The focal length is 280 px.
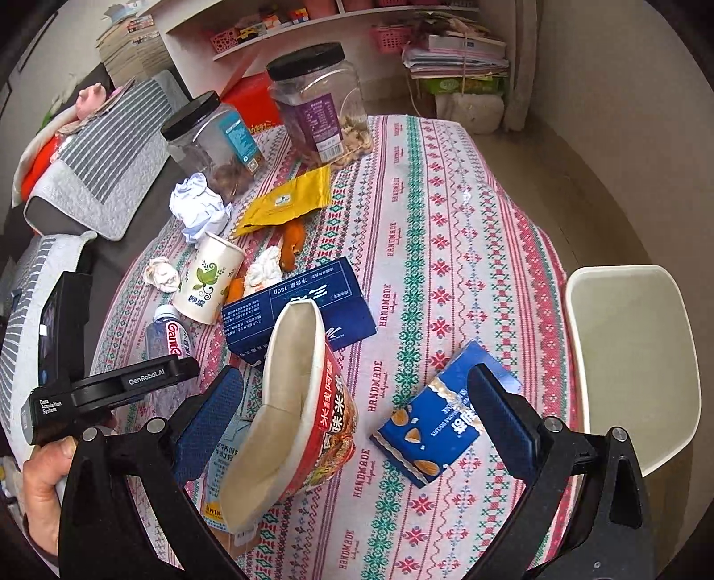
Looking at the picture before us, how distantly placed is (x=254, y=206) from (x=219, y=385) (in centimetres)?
28.4

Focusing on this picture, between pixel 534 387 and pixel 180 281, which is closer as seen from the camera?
pixel 534 387

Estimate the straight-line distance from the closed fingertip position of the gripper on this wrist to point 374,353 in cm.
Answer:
9.1

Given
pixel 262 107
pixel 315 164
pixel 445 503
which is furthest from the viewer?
pixel 262 107

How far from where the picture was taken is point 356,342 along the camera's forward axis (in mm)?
226

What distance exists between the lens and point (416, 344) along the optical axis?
212 mm

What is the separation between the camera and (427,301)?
0.746 ft

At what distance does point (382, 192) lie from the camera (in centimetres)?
30.3

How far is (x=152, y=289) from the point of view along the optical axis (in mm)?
318

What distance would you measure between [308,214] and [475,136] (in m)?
0.755

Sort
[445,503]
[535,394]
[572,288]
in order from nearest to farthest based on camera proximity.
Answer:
[445,503]
[535,394]
[572,288]

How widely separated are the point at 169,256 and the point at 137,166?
1.824 ft

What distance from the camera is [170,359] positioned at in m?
0.173

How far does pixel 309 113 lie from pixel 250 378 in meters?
0.285

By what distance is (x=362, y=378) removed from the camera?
0.212 metres

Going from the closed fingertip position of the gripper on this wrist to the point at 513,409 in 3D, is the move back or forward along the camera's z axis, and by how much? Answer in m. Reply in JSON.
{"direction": "back", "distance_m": 0.057}

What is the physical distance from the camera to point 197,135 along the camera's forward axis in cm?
26.0

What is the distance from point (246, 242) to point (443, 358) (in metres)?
0.261

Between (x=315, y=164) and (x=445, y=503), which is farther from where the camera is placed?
(x=315, y=164)

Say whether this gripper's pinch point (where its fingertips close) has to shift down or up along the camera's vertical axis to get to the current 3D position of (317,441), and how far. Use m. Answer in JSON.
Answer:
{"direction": "down", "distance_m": 0.041}

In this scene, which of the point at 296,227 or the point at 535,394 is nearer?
the point at 535,394

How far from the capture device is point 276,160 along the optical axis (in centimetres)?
38.8

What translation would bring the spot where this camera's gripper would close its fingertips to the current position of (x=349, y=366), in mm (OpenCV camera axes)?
(-8, 24, 89)

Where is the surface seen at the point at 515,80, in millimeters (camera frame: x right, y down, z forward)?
(481, -642, 545)

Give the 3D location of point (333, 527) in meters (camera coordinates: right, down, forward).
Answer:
(-0.019, 0.183, 0.154)

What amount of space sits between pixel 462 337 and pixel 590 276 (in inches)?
6.41

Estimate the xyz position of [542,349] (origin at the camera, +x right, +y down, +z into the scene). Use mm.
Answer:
(152, 47, 186)
